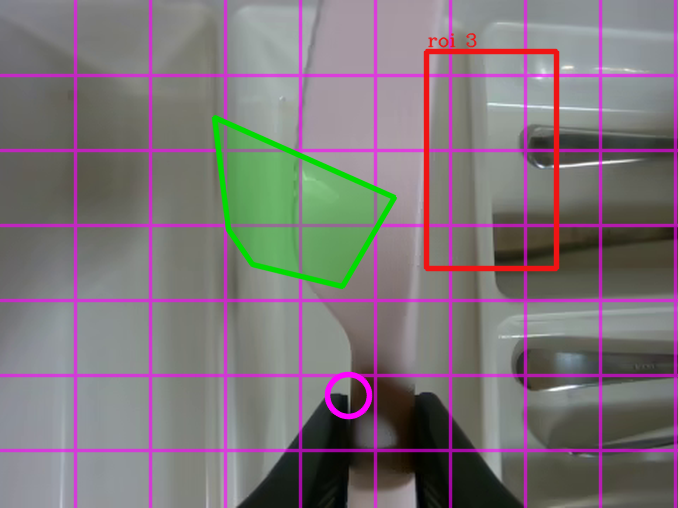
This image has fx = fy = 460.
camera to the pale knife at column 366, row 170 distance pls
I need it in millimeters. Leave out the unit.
77
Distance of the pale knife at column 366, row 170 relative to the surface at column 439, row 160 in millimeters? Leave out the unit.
99
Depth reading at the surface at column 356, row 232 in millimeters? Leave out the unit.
80
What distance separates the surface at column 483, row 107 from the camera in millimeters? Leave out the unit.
155
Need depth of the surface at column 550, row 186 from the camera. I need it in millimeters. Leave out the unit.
197
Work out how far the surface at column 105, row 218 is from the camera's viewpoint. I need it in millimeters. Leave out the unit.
187
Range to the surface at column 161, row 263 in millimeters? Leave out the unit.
187
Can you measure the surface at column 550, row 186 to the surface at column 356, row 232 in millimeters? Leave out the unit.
151
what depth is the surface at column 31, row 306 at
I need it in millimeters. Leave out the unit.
180
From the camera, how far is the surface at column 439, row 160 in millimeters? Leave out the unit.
168
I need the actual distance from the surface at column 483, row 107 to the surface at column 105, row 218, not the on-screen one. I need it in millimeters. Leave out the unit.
149
